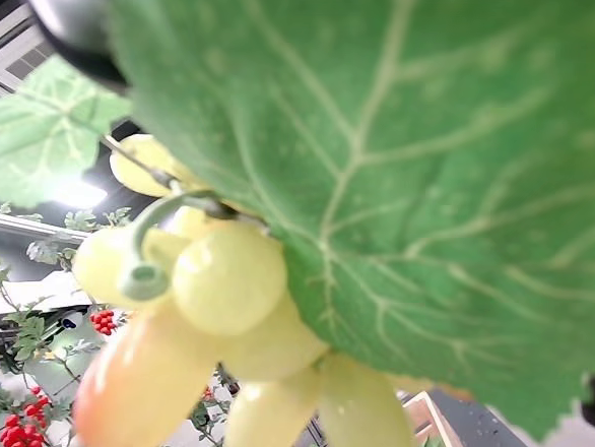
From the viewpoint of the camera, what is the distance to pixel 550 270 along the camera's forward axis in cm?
4.6

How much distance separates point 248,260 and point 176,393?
0.118 feet

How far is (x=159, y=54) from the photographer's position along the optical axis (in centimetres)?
5.3

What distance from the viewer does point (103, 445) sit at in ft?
0.23

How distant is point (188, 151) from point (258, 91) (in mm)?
21

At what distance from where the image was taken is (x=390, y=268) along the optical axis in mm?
60

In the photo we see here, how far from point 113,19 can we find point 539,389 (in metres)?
0.11

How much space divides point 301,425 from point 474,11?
0.334ft

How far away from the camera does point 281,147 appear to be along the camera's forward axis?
0.06 metres

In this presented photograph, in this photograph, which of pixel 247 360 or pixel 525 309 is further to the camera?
pixel 247 360

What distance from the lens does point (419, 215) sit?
0.05 metres

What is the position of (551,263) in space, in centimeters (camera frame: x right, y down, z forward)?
(3.9, 0.6, 4.5)

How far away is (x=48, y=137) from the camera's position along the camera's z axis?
0.302 ft

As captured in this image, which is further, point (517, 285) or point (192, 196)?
point (192, 196)

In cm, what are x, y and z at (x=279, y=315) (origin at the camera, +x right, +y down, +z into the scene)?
(-0.5, 2.3, 7.8)

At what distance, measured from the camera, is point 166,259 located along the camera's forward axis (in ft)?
0.26

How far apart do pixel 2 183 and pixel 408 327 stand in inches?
4.68

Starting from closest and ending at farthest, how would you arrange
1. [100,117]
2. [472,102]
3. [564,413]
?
1. [472,102]
2. [564,413]
3. [100,117]

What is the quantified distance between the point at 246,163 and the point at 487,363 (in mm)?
65

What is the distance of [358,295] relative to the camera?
2.63 inches

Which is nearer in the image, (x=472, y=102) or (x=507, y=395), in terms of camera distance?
(x=472, y=102)

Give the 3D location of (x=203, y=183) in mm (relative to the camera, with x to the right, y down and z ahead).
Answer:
(-24, -10, 81)

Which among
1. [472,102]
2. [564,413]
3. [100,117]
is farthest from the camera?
[100,117]
